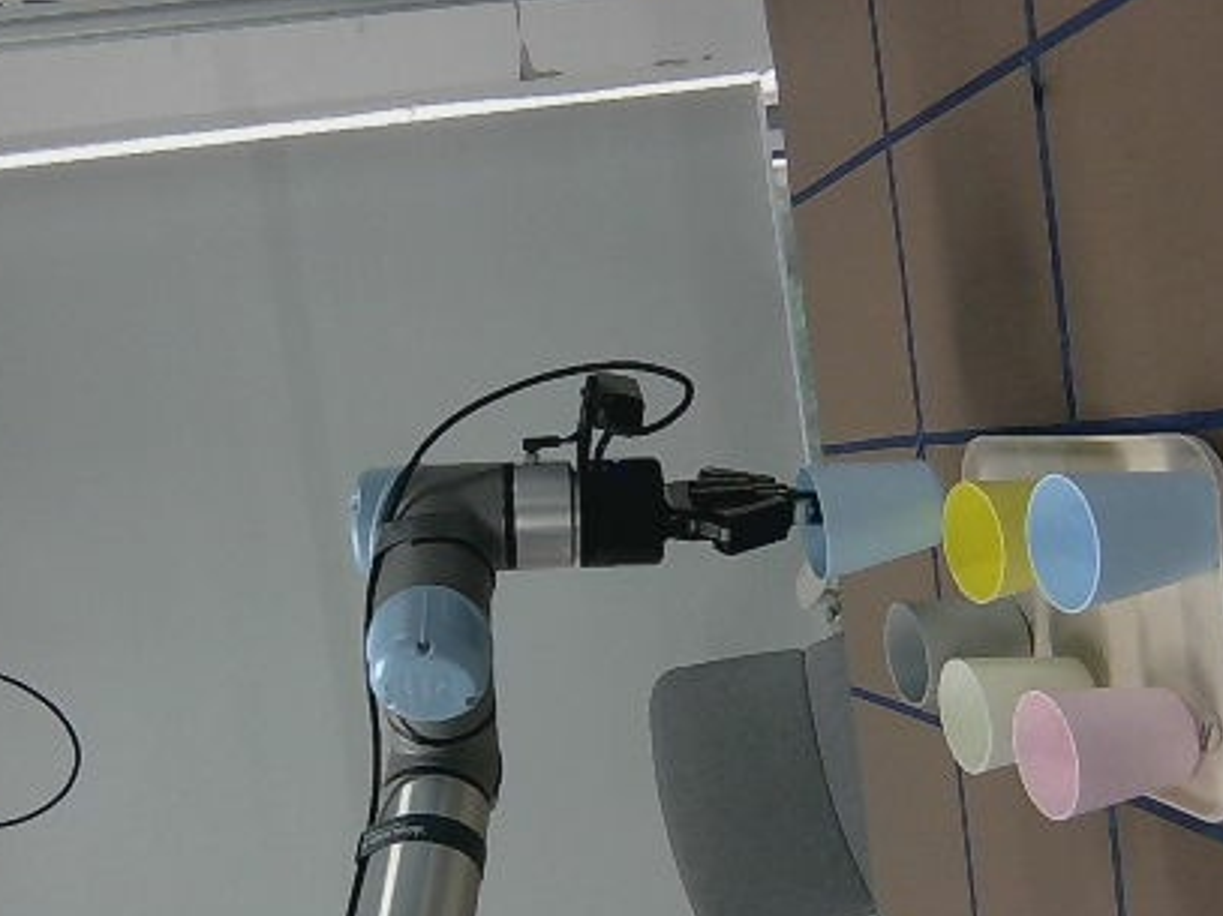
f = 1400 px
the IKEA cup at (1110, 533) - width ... 66 mm
